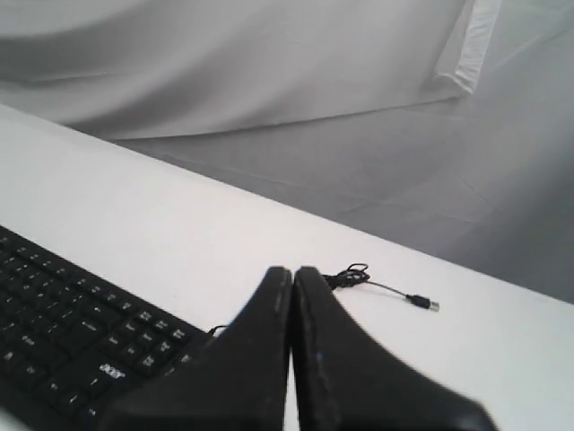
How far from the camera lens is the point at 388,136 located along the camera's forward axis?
102.4 cm

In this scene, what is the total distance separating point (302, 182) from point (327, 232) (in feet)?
1.590

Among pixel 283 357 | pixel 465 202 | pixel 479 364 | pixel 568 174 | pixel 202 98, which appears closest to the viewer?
pixel 283 357

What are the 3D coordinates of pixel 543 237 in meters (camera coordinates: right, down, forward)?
(0.557, 0.087, 0.968)

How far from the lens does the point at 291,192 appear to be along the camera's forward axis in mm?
1164

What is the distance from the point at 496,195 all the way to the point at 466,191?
6.0 centimetres

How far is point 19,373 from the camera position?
0.331m

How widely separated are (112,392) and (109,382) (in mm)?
11

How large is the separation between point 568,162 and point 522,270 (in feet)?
0.856

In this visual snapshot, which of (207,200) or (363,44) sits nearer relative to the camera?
(207,200)

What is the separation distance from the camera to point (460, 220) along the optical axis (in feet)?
3.358

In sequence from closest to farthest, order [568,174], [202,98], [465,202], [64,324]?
[64,324] → [568,174] → [465,202] → [202,98]

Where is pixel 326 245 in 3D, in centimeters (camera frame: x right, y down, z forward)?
(5.7, 6.9, 63.0)

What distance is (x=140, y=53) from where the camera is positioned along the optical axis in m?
1.178

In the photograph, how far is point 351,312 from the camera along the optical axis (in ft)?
1.644

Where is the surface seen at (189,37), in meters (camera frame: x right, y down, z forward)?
(-0.242, -0.400, 1.113)

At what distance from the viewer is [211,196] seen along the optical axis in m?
0.705

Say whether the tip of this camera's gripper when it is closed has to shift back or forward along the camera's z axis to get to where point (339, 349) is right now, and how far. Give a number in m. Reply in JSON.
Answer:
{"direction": "back", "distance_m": 0.046}

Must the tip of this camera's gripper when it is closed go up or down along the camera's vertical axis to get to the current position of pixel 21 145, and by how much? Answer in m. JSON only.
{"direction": "up", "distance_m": 0.120}

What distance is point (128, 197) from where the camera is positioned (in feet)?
2.122

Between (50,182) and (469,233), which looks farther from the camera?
(469,233)

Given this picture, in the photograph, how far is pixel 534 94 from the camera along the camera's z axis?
0.893 m

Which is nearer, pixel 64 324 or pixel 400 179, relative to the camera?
pixel 64 324

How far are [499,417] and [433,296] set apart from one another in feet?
0.573

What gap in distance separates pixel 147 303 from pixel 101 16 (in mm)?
996

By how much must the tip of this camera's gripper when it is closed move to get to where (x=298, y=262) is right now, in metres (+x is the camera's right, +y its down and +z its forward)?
(0.014, 0.051, 0.454)

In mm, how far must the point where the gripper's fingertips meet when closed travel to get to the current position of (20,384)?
300
